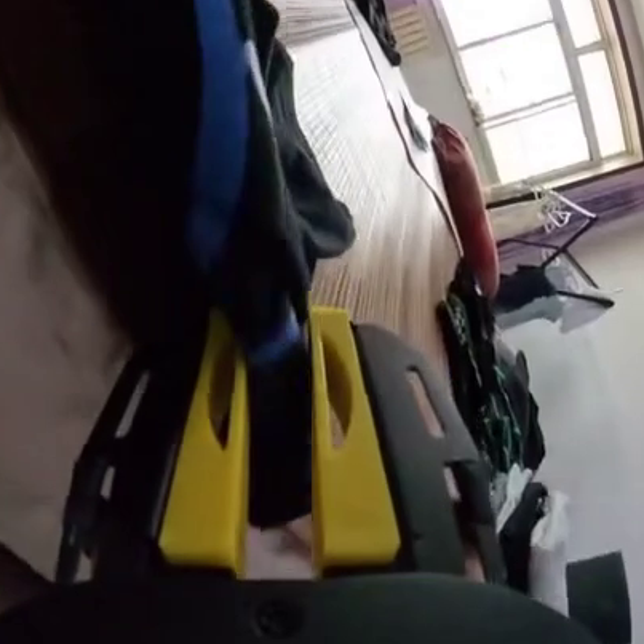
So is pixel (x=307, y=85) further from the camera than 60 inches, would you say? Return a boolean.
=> False
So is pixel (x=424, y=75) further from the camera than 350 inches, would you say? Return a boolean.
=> False
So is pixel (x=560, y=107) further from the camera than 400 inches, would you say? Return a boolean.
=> False
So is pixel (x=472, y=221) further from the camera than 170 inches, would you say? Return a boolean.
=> False
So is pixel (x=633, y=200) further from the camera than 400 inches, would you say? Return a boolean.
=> False
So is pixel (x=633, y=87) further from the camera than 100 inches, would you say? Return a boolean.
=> True
